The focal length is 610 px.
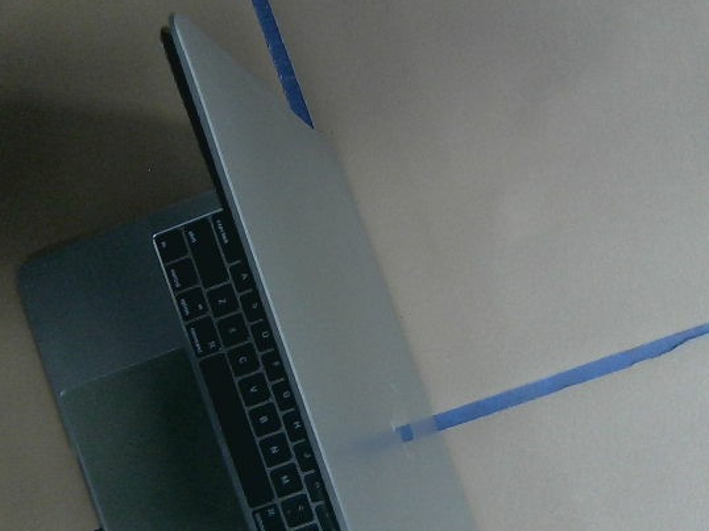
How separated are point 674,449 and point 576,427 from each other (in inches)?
2.25

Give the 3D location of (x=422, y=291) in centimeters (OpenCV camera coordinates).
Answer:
(4.1, 1.6, 37.0)

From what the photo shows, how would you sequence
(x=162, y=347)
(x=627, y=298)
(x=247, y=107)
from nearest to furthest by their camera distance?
(x=247, y=107) < (x=627, y=298) < (x=162, y=347)

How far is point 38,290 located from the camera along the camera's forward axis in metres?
0.397

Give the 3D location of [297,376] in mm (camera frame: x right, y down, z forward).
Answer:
(-15, 29, 163)

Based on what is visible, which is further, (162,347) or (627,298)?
(162,347)

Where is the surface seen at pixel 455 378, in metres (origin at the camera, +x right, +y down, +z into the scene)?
(0.061, 0.068, 0.367)

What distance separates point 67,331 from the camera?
394 millimetres

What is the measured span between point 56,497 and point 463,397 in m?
0.264

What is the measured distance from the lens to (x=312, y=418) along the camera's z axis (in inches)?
6.39

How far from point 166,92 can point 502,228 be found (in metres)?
0.226

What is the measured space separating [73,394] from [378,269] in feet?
0.681

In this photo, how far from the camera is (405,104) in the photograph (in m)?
0.372

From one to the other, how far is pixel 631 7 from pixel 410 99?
14.2cm

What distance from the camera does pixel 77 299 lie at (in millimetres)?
393

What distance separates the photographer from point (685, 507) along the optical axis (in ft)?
1.150

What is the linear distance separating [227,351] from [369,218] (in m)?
0.118

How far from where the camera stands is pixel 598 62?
0.358 m

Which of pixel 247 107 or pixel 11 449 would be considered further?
pixel 11 449

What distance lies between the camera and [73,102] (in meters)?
0.397

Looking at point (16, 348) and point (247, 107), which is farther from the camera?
point (16, 348)

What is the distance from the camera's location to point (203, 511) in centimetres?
38.0

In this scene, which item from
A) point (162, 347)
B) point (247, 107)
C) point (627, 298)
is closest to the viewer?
point (247, 107)
